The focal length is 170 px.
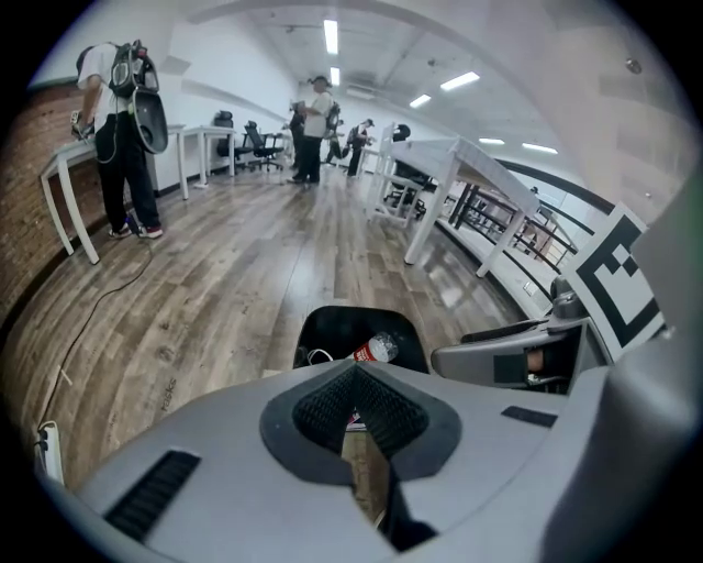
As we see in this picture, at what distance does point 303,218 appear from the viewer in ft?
4.128

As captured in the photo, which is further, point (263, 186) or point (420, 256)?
point (263, 186)

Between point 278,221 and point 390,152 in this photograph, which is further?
point 390,152

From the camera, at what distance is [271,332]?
1.711 feet

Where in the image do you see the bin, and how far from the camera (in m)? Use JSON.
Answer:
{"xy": [330, 319], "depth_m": 0.338}

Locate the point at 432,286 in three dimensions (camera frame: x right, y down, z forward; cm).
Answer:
(46.0, 2.5, 94.5)

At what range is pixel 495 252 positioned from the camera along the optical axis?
1.075 metres

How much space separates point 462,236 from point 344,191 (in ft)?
5.651

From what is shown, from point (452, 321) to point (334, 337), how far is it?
0.659 meters

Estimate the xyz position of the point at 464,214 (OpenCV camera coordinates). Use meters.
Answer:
(1.319, -0.817, 1.737)

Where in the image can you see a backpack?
(126, 70)

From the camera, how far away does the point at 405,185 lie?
1.362 metres

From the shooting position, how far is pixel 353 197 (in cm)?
211.4

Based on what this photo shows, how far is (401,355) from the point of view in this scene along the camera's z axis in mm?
346

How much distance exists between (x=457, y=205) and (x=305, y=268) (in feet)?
6.726

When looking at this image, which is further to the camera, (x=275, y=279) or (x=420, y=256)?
(x=420, y=256)

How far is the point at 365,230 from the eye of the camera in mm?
1336

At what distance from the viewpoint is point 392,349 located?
35.8cm

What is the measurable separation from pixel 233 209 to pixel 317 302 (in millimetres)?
1225
